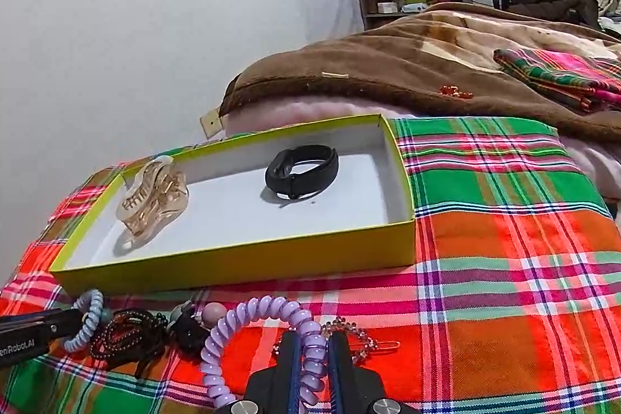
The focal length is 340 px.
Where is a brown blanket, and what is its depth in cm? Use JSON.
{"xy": [401, 62], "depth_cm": 48.7}
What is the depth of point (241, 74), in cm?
54.1
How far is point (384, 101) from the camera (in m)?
0.422
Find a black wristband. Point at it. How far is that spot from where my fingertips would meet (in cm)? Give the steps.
Where the fingertips would meet: pixel (313, 350), depth ≈ 12.9 cm
Black wristband: pixel (280, 180), depth ≈ 25.2 cm
Forward = object depth - fingertip depth = 25.2 - 12.9 = 12.3 cm
Right of the fingertips ≈ -2.4 cm
Down from the fingertips ≈ -9.4 cm
Distance = √(forward² + right² + down²) = √(12.3² + (-2.4)² + (-9.4)²) = 15.7 cm
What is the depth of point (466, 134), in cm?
28.3
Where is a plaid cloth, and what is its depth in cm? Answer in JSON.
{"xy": [524, 323], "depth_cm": 14.5}
